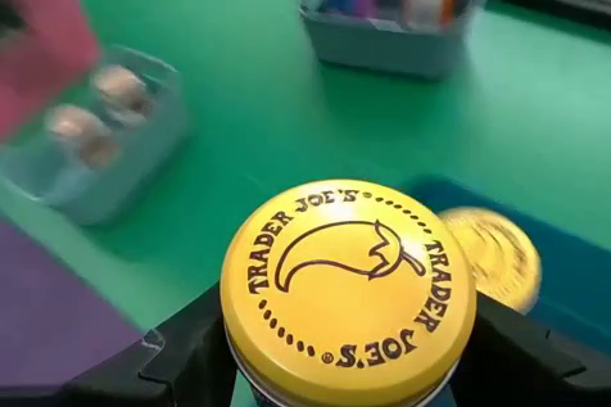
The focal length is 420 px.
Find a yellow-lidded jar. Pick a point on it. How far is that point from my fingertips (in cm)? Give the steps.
Where the fingertips would meet: pixel (347, 300), depth ≈ 10.9 cm
Yellow-lidded jar: pixel (497, 245), depth ≈ 17.8 cm
Ahead = object depth − fingertip depth = 17.8 − 10.9 = 6.9 cm
Right of the fingertips ≈ 7.1 cm
Down from the fingertips ≈ -1.1 cm
Straight-line distance = √(ahead² + right² + down²) = √(6.9² + 7.1² + (-1.1)²) = 10.0 cm
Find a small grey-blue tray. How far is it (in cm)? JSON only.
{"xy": [86, 193], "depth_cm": 31.2}
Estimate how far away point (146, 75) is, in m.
0.380
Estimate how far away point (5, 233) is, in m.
0.376
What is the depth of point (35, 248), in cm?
36.2
